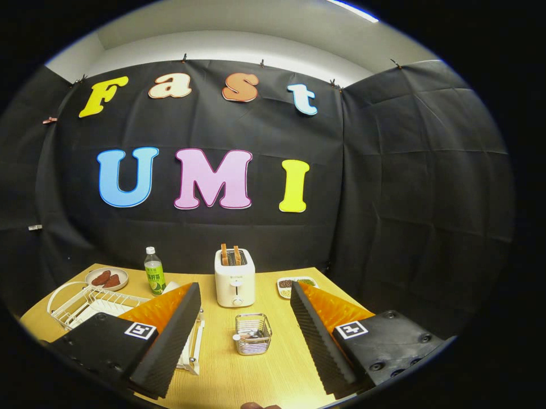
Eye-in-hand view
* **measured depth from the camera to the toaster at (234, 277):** 49.2 cm
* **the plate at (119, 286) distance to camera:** 49.7 cm
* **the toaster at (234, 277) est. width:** 11.5 cm
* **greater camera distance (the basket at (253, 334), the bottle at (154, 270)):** The bottle
